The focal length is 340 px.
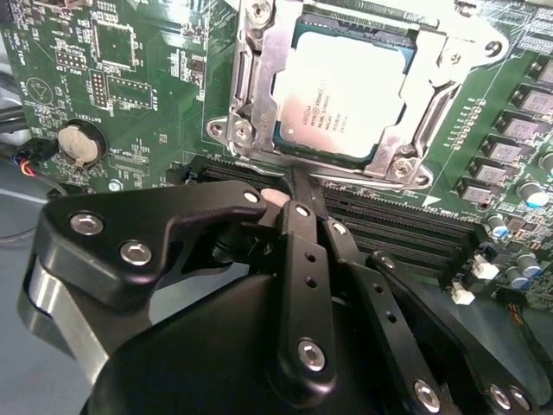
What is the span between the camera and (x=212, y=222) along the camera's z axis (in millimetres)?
96

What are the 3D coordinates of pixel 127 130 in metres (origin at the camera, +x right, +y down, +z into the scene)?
(-0.071, -0.036, 0.163)

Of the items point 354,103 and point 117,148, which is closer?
point 354,103

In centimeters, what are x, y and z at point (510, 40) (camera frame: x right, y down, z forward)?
(8.1, -5.7, 11.6)

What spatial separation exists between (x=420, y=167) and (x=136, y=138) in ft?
0.43

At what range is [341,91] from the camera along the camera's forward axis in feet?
0.42

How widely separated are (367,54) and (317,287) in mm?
85

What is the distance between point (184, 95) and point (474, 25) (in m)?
0.11

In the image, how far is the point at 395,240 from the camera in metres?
0.17

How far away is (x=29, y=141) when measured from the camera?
169 millimetres

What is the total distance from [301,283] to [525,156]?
120mm

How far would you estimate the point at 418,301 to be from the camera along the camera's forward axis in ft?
0.34

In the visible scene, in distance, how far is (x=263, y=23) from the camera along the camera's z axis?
12.0cm

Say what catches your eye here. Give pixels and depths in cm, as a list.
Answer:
- green motherboard (130, 78): 14.7 cm

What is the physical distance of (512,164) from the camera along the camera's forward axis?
14.2 cm

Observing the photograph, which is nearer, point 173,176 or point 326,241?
point 326,241

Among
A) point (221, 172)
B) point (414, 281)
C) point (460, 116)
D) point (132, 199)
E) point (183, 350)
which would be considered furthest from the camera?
point (221, 172)

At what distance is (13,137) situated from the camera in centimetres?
19.2
